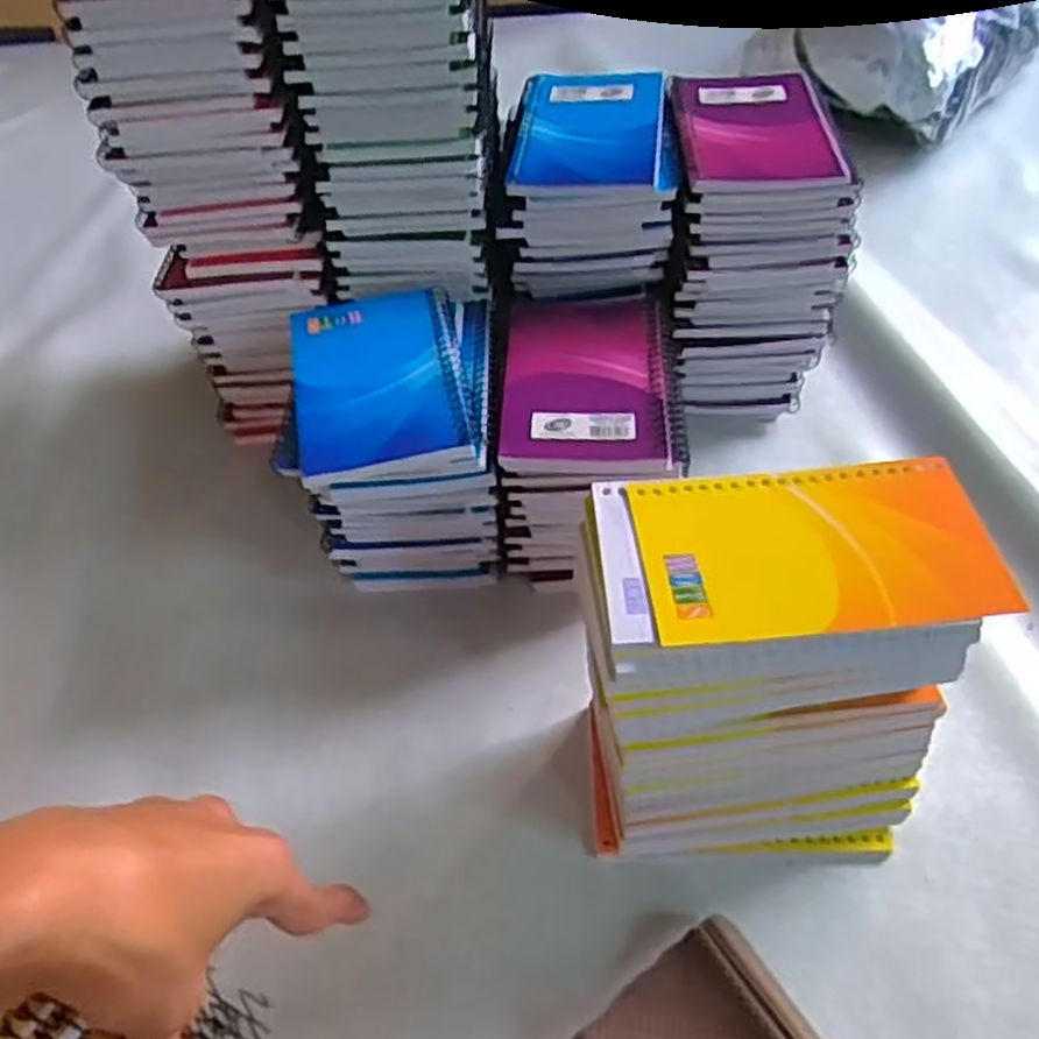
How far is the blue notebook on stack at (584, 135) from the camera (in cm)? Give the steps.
Opposite edges: (516, 135), (662, 134)
Real span ≈ 8.4 cm
Span in the image = sqrt((662 - 516)^2 + (135 - 134)^2) = 146 px
Focal length ≈ 910 px
Distance from the camera = focal length * real span / span in the image = 910 * 8.4 / 146 = 52.4 cm
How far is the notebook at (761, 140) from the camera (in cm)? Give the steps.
Opposite edges: (677, 135), (834, 128)
Real span ≈ 8.9 cm
Span in the image = sqrt((834 - 677)^2 + (135 - 128)^2) = 157 px
Distance from the camera = focal length * real span / span in the image = 910 * 8.9 / 157 = 51.6 cm
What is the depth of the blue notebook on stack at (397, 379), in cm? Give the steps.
Opposite edges: (374, 298), (397, 477)
Real span ≈ 9.2 cm
Span in the image = sqrt((397 - 374)^2 + (477 - 298)^2) = 180 px
Distance from the camera = focal length * real span / span in the image = 910 * 9.2 / 180 = 46.5 cm
